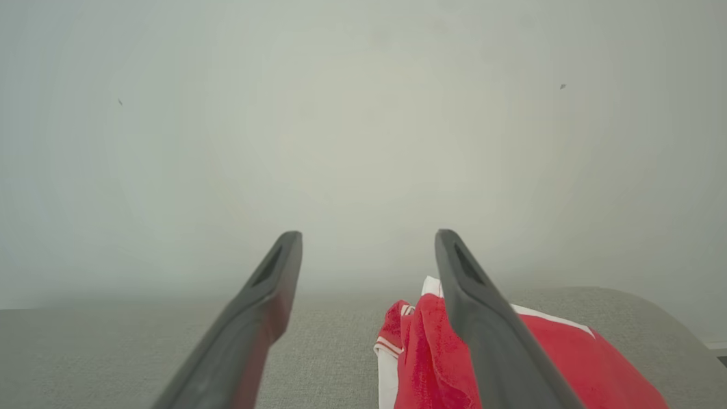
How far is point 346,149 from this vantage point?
1.374ft

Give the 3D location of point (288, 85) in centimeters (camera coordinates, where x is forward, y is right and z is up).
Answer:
(38.2, -8.4, 13.4)

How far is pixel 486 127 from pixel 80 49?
1.522 feet

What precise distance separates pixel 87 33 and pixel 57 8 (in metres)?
0.035

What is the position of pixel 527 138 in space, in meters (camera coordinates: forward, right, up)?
(0.400, 0.200, 0.081)

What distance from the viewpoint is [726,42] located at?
33.5 centimetres

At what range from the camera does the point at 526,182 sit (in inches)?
16.95

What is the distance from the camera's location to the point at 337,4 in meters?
0.339

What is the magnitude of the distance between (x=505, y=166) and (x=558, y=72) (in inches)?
4.81

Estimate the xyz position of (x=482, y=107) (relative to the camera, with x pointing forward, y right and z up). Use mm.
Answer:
(385, 139, 113)

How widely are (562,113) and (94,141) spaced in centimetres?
56.9

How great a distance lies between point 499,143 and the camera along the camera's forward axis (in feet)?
1.331

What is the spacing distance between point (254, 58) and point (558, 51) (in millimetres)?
329

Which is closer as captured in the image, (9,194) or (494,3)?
(494,3)

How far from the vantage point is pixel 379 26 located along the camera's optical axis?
1.140 feet

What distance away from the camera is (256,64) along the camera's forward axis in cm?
37.1

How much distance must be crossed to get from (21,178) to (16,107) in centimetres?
10.5

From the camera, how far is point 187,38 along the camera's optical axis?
1.181 ft

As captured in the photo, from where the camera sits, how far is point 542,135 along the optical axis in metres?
0.397

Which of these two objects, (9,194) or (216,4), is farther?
(9,194)
